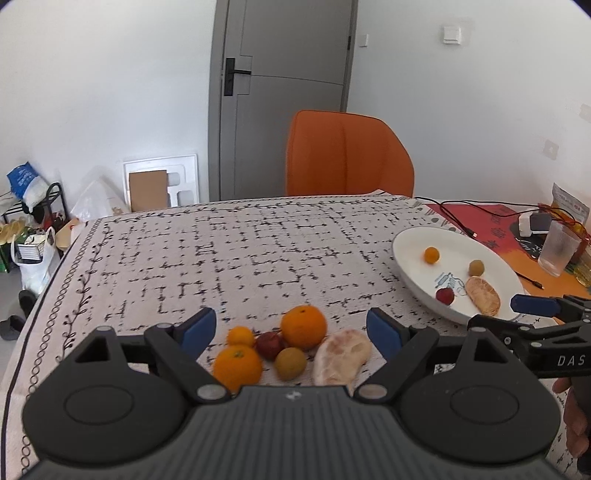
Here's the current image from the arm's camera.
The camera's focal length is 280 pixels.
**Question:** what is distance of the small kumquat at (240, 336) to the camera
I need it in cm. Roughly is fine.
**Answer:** 22 cm

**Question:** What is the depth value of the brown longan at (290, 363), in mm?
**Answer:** 207 mm

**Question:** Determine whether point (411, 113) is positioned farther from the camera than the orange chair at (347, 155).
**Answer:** yes

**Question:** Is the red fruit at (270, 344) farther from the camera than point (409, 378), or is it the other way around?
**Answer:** the red fruit at (270, 344)

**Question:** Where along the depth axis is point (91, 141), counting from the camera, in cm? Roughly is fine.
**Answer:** 122 cm

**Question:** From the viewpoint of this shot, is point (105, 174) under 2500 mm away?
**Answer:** yes

